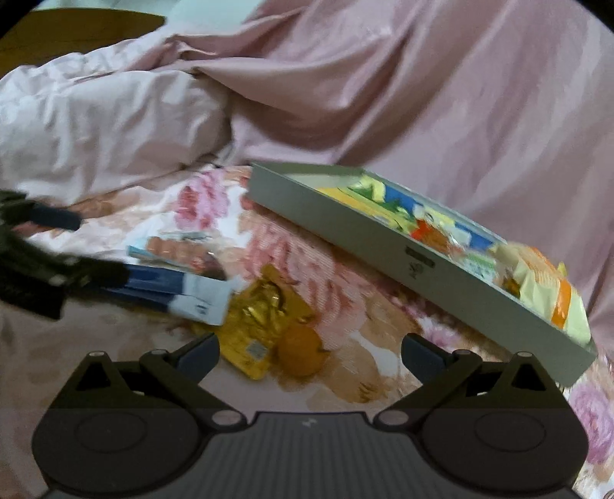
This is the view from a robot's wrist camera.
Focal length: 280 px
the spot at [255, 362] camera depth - 18.4 centimeters
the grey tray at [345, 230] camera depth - 21.3 centimeters
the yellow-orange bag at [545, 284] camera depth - 15.8 centimeters
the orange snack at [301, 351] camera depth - 18.5 centimeters
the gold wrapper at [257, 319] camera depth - 21.0 centimeters
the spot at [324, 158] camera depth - 46.6 centimeters
